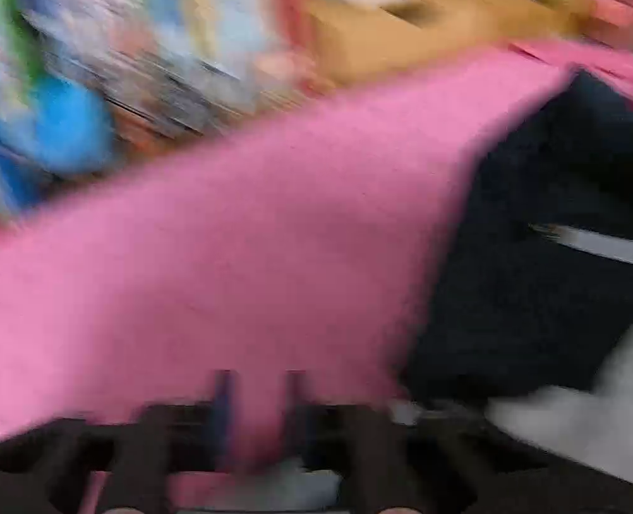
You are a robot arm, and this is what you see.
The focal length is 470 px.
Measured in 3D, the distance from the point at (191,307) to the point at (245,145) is 176 mm.
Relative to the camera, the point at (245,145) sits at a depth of 364 mm.
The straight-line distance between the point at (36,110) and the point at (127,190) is 125 mm.
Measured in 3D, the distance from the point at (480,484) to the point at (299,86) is 454 mm.
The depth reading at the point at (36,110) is 344 mm.
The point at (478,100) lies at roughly 382 mm from the camera.
